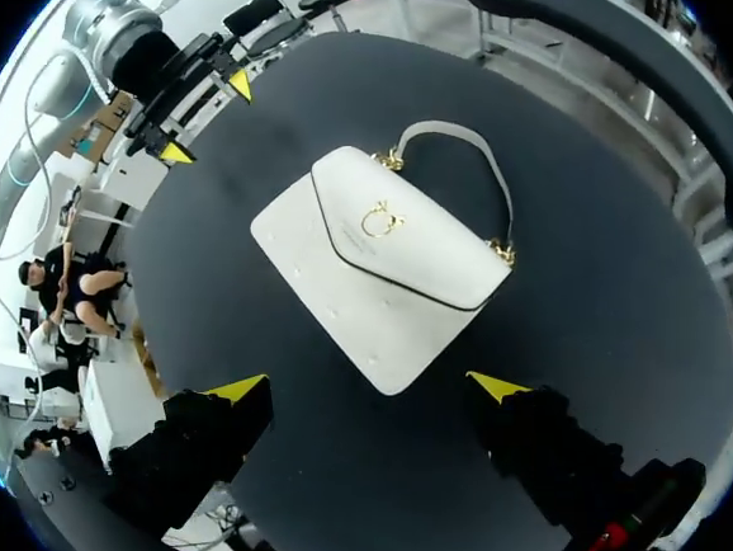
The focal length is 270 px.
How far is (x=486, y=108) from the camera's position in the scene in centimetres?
26.6

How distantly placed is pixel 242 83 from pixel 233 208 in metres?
0.184

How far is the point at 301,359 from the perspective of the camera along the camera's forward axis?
0.258 m

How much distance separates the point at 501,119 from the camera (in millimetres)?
256

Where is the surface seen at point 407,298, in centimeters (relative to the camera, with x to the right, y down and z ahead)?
(2.9, 1.6, 18.5)

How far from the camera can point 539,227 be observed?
220 millimetres

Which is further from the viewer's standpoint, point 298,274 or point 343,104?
point 343,104

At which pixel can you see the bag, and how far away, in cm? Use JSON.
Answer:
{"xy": [377, 262], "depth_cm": 19.5}

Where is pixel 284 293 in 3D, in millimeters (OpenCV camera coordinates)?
(-88, 20, 281)

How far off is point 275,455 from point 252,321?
0.157m

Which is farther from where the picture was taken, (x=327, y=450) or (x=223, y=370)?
(x=223, y=370)

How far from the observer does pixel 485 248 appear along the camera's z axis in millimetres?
182

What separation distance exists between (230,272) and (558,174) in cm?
40.8

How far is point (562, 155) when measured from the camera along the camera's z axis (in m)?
0.225

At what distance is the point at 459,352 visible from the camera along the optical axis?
0.218m

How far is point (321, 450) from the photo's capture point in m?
0.229

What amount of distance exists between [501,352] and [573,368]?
3.13 inches
